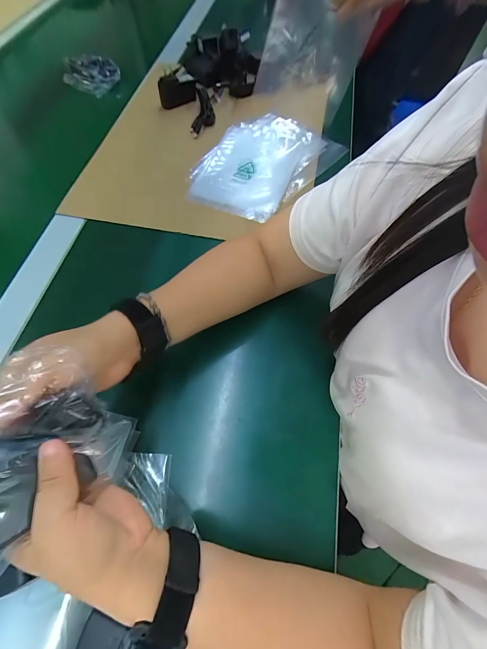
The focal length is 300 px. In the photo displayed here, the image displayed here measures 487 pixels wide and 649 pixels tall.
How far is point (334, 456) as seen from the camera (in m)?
0.362

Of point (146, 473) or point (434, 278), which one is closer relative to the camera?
point (434, 278)

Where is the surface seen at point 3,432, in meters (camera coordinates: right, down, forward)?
(-0.157, 0.071, 0.195)

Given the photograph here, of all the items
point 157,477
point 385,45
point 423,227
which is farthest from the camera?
point 385,45

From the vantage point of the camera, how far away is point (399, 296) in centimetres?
21.5

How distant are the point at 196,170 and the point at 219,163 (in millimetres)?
41

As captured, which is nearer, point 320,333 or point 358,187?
point 358,187

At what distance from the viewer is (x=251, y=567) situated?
0.740ft

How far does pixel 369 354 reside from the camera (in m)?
0.243

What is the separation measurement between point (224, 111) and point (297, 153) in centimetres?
19.1

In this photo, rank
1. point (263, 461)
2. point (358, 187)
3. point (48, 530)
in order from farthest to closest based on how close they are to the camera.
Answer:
point (263, 461)
point (358, 187)
point (48, 530)

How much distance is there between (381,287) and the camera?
218mm

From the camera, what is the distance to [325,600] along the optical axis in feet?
0.720

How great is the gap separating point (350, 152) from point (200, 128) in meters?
0.283

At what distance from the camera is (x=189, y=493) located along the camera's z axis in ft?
1.148

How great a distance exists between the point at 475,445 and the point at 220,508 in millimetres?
280

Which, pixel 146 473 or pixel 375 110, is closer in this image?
pixel 146 473

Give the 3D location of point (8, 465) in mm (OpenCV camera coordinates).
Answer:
(-140, 84, 179)

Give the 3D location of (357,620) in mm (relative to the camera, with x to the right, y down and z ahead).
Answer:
(81, 211, 212)

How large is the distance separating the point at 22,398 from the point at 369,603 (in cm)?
29.2

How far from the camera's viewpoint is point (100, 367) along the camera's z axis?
227 mm

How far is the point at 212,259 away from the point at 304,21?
402 mm

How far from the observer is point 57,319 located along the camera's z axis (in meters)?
0.460
